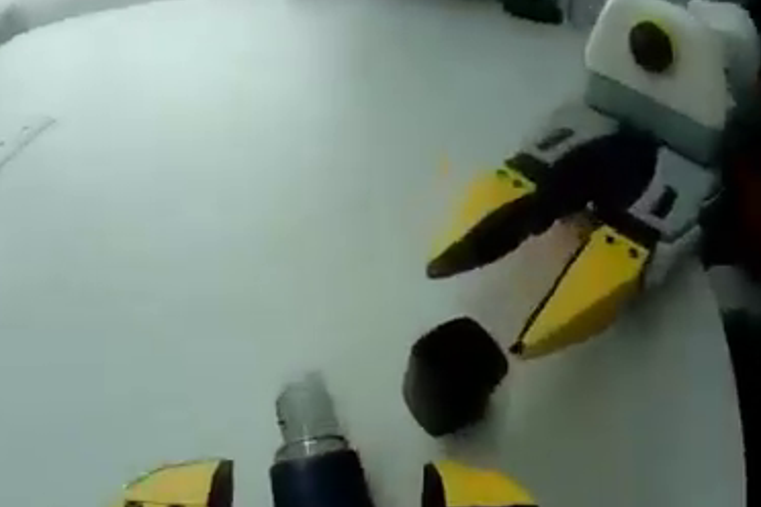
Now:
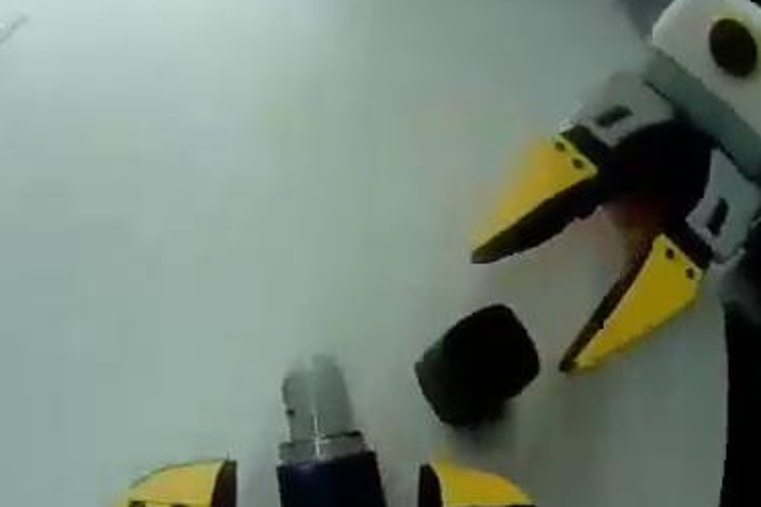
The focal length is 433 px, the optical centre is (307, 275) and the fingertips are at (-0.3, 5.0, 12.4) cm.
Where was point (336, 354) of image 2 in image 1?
[322, 370]
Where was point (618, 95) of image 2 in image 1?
[562, 121]
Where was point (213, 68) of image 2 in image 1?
[220, 154]
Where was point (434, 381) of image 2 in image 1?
[412, 388]
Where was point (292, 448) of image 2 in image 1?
[284, 451]
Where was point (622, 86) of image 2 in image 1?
[568, 114]
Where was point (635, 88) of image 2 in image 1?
[579, 113]
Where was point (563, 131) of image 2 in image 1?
[508, 160]
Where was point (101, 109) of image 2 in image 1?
[121, 195]
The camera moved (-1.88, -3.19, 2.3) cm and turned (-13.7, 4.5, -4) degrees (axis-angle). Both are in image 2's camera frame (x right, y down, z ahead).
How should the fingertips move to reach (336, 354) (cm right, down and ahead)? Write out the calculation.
Match in image 1: (322, 370)
Lens distortion: small
Without the rotation = (322, 370) rotated by (13.7, -4.5, 4) degrees = (285, 265)
Parallax in y = 265 − 354 = -89 px
Pixels from centre = 265 − 275 = -10 px
Depth = (focal length × move down − pixels from centre × move ahead) ÷ parallax = (433 × (-3.19) − (-10) × 2.3) ÷ (-89) = (-1381.27 − (-23)) ÷ (-89) = -1358.27 ÷ (-89) = 15.3 cm
Right of the camera = (x − centre x) × depth ÷ focal length = (336 − 307) × 15.3 ÷ 433 = 1.0 cm
Down from the camera = (y − centre y) × depth ÷ focal length = (354 − 275) × 15.3 ÷ 433 = 2.8 cm
Offset = (right, down, depth) − fingertips = (1.0, 2.8, 15.3) − (-0.3, 5.0, 12.4) = (1.3, -2.2, 2.9) cm
Is that point where the fingertips would close? no
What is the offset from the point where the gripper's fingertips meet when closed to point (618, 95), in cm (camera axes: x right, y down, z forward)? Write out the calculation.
Match in image 1: (562, 121)
Lens distortion: too large to triangulate
Depth by eye ≈ 13.5 cm
Right of the camera ≈ 13.1 cm
Down from the camera ≈ -7.6 cm
Offset = (right, down, depth) − fingertips = (13.1, -7.6, 13.5) − (-0.3, 5.0, 12.4) = (13.4, -12.6, 1.1) cm
Is that point where the fingertips would close? no
